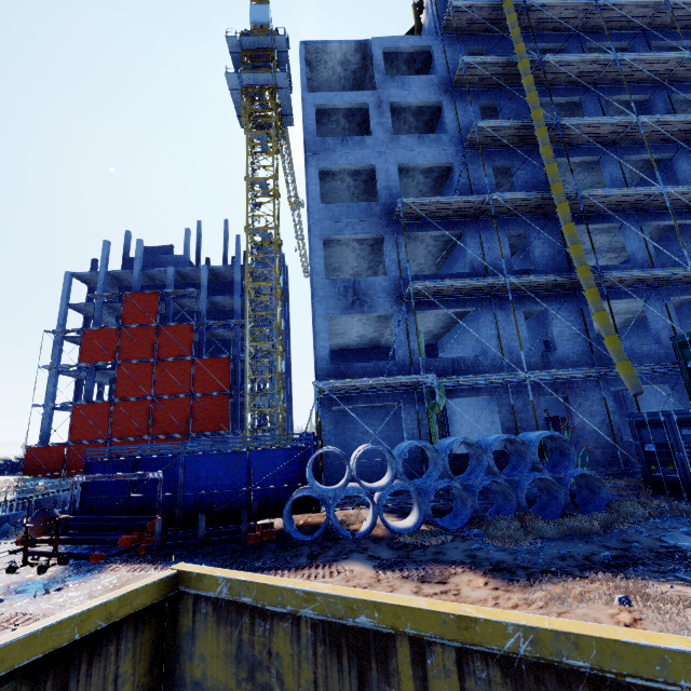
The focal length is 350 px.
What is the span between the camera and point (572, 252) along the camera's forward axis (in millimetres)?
13805

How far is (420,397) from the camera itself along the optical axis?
14586 mm

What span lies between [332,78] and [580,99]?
14486mm

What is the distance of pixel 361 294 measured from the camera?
51.5 ft

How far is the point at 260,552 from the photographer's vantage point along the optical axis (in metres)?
8.36

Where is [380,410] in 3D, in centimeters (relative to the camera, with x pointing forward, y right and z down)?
(2230, 226, 422)

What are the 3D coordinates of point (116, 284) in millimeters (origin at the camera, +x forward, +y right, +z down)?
(44656, -29655, -7885)

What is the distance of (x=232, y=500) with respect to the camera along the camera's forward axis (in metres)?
10.3

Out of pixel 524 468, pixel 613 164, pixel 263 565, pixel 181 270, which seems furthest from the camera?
pixel 181 270

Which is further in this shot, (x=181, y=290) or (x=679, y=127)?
(x=181, y=290)

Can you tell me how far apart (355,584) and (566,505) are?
6524 mm

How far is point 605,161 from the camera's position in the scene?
1803 cm

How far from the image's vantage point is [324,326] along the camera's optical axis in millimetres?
15258

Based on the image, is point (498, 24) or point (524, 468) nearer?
point (524, 468)

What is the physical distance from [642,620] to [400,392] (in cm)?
1045

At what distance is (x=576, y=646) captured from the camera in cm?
139

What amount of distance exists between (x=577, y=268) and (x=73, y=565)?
18.5m

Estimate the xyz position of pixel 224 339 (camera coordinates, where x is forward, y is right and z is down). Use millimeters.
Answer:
(43906, -15436, -755)

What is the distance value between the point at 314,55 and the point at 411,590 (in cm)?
2581

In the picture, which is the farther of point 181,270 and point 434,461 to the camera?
point 181,270

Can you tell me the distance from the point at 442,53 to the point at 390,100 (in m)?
4.70

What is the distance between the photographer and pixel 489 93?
19.0m

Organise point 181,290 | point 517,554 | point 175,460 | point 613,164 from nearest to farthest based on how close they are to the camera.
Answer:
point 517,554 < point 175,460 < point 613,164 < point 181,290
